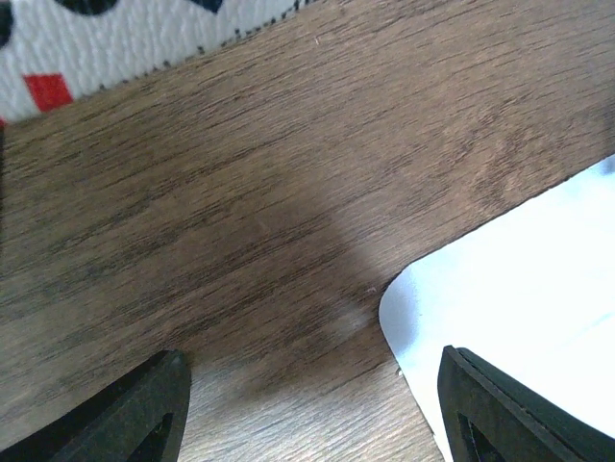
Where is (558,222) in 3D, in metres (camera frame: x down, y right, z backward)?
(-0.004, 0.077, -0.116)

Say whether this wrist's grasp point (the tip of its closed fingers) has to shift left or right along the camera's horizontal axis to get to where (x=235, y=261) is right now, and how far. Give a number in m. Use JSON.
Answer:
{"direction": "left", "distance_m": 0.020}

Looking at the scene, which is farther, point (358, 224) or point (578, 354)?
point (578, 354)

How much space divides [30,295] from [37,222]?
0.68 inches

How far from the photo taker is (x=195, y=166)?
91 mm

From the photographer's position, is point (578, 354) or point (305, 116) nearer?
point (305, 116)

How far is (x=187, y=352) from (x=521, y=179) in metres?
0.106

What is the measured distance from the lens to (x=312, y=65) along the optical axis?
9.3cm

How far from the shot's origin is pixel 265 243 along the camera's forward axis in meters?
0.098

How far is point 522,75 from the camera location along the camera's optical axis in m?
0.106

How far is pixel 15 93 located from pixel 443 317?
108mm

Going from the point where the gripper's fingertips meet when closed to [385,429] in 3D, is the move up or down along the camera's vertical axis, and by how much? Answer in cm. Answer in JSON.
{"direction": "down", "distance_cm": 2.5}

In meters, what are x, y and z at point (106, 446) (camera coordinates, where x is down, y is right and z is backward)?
(0.034, -0.033, -0.060)

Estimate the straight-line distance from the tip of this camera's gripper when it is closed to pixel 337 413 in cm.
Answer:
2.4

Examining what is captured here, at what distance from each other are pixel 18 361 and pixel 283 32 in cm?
10.2

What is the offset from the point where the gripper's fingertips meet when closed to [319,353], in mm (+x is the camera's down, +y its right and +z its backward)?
(-1, 2, -10)

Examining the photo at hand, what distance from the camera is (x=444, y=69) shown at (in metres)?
0.101

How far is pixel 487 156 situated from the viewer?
107mm

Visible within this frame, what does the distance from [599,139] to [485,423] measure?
96 mm

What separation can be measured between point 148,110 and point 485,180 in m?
0.092

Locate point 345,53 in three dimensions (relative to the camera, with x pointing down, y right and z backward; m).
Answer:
(-0.046, 0.009, -0.095)

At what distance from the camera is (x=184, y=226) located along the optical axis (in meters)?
0.093

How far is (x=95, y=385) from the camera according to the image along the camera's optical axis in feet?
0.308

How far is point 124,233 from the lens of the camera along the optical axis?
9.0 cm

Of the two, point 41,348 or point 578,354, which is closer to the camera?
point 41,348
